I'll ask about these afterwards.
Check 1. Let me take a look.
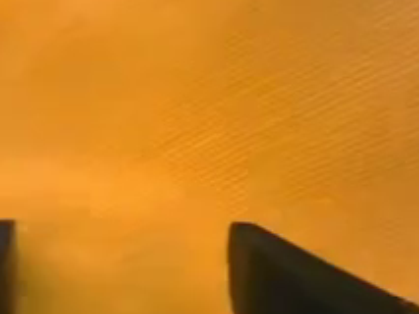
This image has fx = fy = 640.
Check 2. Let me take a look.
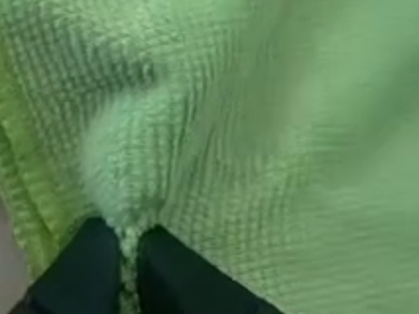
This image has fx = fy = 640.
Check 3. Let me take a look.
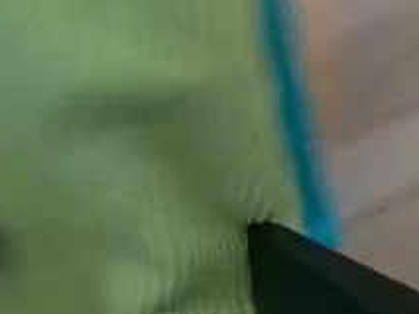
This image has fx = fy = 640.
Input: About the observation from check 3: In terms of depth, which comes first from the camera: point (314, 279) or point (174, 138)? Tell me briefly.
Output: Comparing how far point (314, 279) and point (174, 138) are from the camera, the nearer is point (314, 279).
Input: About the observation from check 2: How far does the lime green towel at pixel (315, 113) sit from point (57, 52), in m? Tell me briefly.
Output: The distance of point (57, 52) from the lime green towel at pixel (315, 113) is about 0.049 m.
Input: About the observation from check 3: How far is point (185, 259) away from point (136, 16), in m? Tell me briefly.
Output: The real-world distance between point (185, 259) and point (136, 16) is approximately 0.044 m.
